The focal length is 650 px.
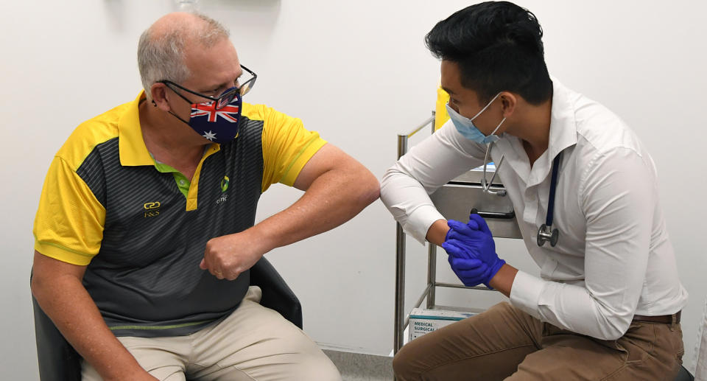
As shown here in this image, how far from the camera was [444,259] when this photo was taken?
7.70 ft

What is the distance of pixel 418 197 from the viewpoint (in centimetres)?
158

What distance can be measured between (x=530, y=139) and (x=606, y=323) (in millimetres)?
399

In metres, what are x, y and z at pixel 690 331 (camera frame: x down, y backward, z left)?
(0.47, -2.18, -1.13)

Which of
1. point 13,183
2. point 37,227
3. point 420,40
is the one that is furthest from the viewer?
point 13,183

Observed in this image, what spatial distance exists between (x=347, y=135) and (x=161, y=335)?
109cm

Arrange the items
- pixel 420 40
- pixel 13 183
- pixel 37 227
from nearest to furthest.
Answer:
pixel 37 227, pixel 420 40, pixel 13 183

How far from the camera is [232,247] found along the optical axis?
136 cm

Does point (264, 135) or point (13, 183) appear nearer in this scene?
point (264, 135)

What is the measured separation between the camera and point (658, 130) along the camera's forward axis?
206cm

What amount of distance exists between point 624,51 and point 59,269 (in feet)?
5.67

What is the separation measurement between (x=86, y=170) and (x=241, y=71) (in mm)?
402

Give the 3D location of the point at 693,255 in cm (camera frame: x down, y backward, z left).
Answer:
(21, -210, -110)

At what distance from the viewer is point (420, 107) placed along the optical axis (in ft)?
7.36

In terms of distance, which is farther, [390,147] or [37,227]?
[390,147]

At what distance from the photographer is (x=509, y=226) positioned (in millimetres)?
1757

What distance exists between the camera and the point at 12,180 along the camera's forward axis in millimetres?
2580

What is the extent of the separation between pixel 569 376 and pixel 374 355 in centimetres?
134

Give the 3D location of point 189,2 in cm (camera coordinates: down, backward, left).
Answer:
(-68, -234, 59)

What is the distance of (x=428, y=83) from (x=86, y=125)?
1167mm

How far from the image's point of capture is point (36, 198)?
259 centimetres

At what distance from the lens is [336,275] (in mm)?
2508

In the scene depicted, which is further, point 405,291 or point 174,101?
point 405,291
